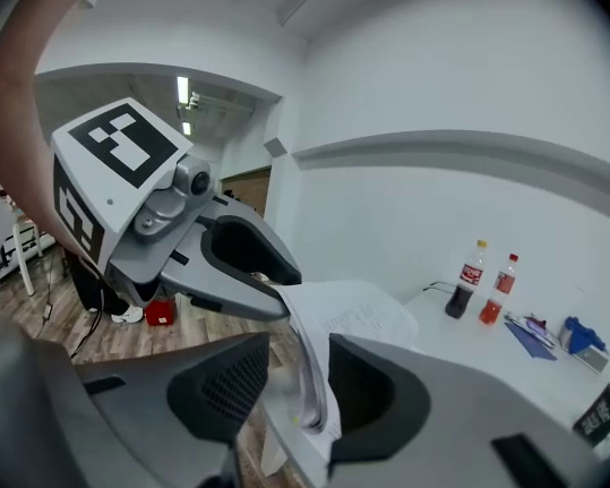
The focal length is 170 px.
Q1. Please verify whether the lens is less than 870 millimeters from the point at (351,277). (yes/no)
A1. No.

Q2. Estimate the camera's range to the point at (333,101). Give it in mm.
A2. About 1392 millimeters.

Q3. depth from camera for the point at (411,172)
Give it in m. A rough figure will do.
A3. About 1.04 meters.

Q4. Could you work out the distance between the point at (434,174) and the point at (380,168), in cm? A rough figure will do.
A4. About 42 centimeters.

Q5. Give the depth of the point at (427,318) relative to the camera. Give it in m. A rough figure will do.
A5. About 0.45 meters.

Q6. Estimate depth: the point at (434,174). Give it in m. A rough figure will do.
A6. About 0.91 meters.

